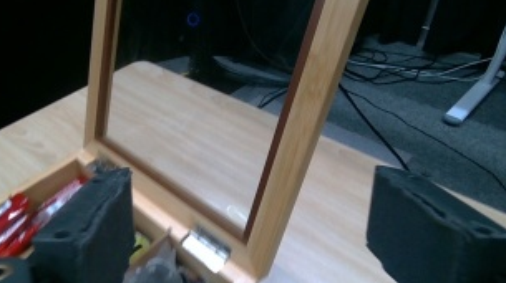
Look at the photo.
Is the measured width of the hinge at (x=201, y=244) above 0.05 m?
no
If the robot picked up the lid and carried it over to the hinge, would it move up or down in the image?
down
